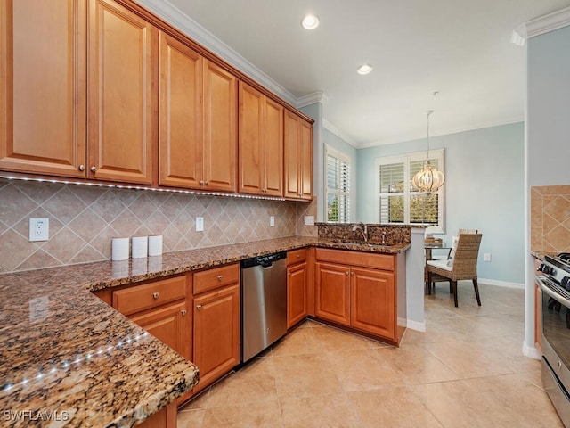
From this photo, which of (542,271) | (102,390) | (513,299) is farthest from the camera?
(513,299)

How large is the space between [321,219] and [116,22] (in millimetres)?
2722

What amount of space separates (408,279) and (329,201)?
7.50 feet

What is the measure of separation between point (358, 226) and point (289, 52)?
199cm

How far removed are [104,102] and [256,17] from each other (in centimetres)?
142

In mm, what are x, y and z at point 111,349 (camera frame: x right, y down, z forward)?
(-408, 320, 586)

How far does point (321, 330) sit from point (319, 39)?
2857mm

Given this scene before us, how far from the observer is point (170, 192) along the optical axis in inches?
79.5

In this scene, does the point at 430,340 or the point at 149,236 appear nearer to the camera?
the point at 149,236

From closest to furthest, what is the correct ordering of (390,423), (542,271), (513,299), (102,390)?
(102,390) → (390,423) → (542,271) → (513,299)

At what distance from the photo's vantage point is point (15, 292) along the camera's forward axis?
1.05 metres

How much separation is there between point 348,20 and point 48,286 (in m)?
2.70

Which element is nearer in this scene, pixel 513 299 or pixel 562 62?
pixel 562 62

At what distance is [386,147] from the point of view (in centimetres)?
544

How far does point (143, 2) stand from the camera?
1846mm

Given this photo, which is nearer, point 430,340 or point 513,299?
point 430,340

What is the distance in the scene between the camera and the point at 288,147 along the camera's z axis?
113 inches

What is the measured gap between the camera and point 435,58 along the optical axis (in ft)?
8.48

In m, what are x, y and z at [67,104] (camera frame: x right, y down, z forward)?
(-1.11, -0.56, 1.27)

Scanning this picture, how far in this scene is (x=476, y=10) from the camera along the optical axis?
198cm

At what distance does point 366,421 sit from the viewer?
1492mm

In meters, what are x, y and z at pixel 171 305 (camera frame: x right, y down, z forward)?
(-0.68, 0.55, 1.49)

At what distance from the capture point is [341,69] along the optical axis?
2.79m
